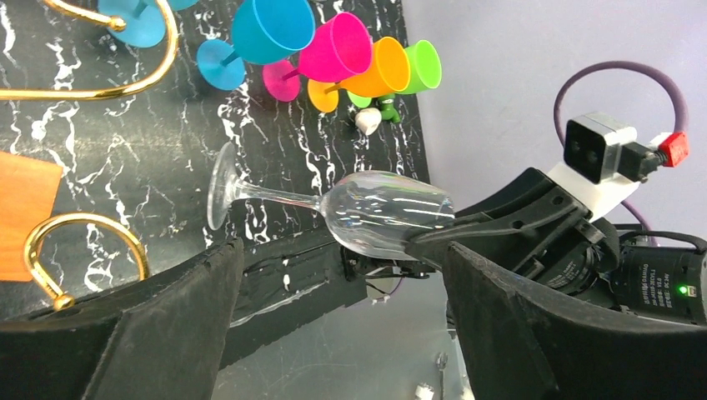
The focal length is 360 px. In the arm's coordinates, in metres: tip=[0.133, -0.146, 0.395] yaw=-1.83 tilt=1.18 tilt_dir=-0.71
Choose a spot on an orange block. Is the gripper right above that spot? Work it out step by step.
Orange block: pixel (30, 177)
Where the gripper would land: (104, 242)
Gap right in the image ≈ -0.071 m
Gap up in the image ≈ 0.065 m
Image right, in the arm's axes = (cos(yaw), sin(yaw)) = (cos(-1.83), sin(-1.83)) = (-0.256, -0.967)
Image up, in the arm's axes = (-sin(yaw), cos(yaw)) = (0.967, -0.256)
Move = gap right × image right + gap up × image up = -0.071 × (-0.256, -0.967) + 0.065 × (0.967, -0.256) = (0.081, 0.052) m
Target = tip + move = (0.133, -0.146) + (0.081, 0.052) = (0.214, -0.094) m
Length of the move = √(0.081² + 0.052²) = 0.096 m
Lined up (within 0.02 m)? 0.096 ≥ 0.02, so no
